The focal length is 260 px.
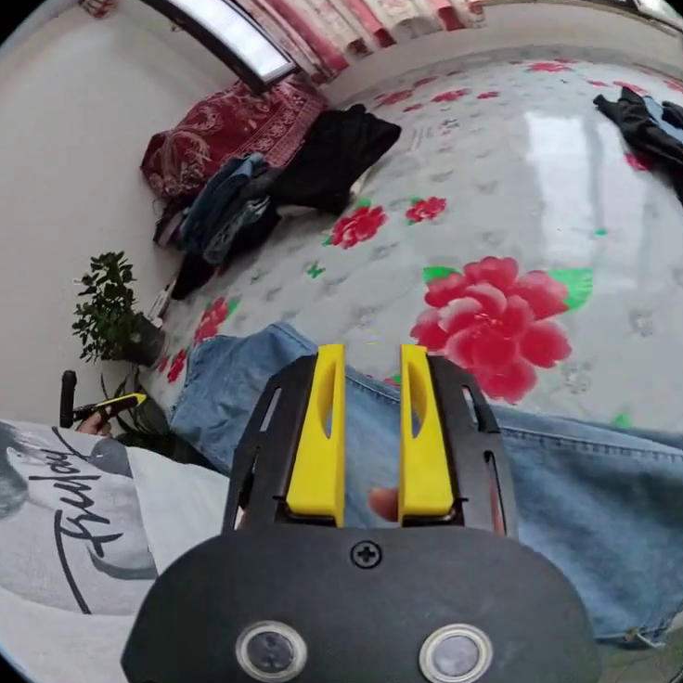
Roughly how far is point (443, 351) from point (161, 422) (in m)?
1.52

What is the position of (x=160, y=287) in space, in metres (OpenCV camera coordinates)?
(-1.128, -0.344, 1.386)

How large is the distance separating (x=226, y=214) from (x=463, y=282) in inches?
29.57

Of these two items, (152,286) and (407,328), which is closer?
(407,328)

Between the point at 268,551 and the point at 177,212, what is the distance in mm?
1615

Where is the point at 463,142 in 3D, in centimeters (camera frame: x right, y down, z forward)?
(31.6, -53.8, 53.2)

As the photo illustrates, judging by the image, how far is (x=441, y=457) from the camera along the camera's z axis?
0.217 ft

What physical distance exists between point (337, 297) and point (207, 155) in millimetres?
1187

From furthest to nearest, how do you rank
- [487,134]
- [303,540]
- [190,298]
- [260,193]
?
[190,298], [260,193], [487,134], [303,540]

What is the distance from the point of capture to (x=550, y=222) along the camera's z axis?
311 millimetres

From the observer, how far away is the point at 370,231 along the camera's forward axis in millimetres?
550

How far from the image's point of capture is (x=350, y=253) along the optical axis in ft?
1.81

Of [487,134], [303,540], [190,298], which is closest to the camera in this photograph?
[303,540]

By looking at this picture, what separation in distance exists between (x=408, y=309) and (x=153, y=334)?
1095mm

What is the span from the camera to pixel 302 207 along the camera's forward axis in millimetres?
728

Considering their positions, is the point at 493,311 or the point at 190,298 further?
the point at 190,298

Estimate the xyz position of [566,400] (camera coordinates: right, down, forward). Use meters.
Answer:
(0.248, 0.063, 0.216)

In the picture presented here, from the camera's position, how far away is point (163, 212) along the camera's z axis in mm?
1179

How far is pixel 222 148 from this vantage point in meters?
1.07

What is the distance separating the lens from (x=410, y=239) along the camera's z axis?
46.7 centimetres

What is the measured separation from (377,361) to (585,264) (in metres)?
0.34

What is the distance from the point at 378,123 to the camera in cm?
61.6

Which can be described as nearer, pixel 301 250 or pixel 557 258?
pixel 557 258
